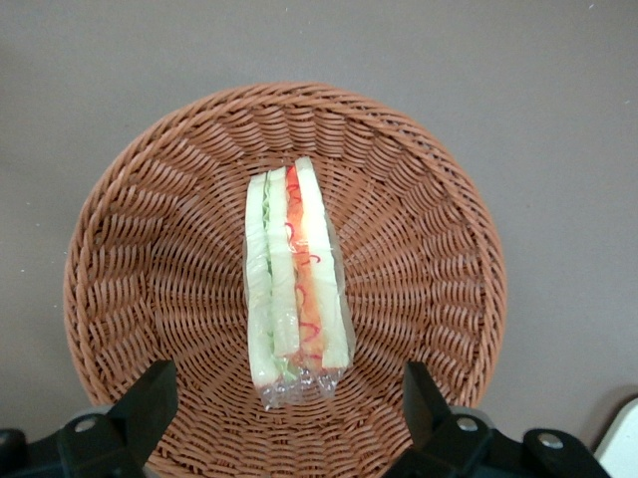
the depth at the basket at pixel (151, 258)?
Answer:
Its depth is about 11.5 inches.
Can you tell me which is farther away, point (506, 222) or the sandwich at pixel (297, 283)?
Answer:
Point (506, 222) is further.
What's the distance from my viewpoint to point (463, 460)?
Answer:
Around 3.5 inches.
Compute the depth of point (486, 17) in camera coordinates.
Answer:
11.5 inches.
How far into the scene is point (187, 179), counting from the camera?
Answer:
That's 10.9 inches.
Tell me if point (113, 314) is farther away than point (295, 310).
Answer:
Yes
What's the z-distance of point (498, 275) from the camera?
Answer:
Approximately 10.0 inches.
